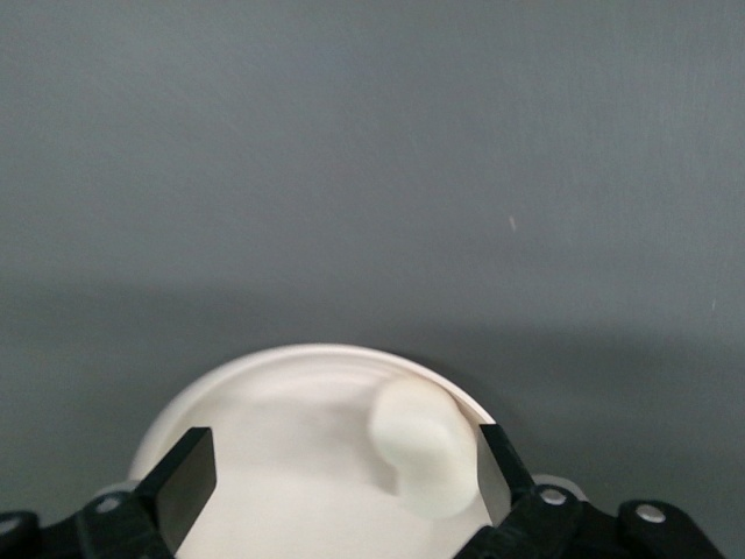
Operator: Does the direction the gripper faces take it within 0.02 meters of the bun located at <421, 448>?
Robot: nope
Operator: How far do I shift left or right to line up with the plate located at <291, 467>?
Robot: left: 0.035 meters
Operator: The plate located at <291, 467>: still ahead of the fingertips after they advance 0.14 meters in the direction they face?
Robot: nope
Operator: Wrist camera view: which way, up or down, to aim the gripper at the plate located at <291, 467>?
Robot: down
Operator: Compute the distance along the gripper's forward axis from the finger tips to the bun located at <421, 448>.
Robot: 0.039 meters
